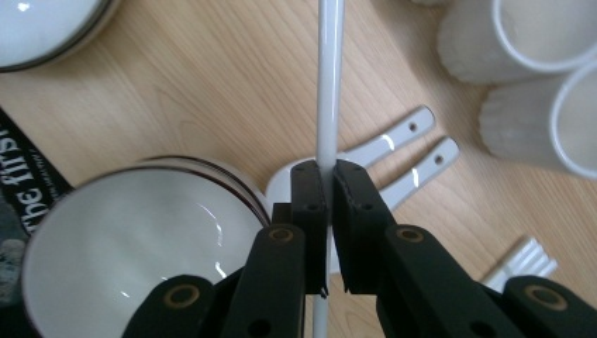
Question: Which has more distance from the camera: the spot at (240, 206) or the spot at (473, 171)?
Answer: the spot at (473, 171)

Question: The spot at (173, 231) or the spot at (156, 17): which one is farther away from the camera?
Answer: the spot at (156, 17)

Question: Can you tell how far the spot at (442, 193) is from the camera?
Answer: 23.1 cm

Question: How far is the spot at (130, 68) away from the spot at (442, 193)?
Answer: 24.7 cm

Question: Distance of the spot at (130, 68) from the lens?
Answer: 21.6 cm

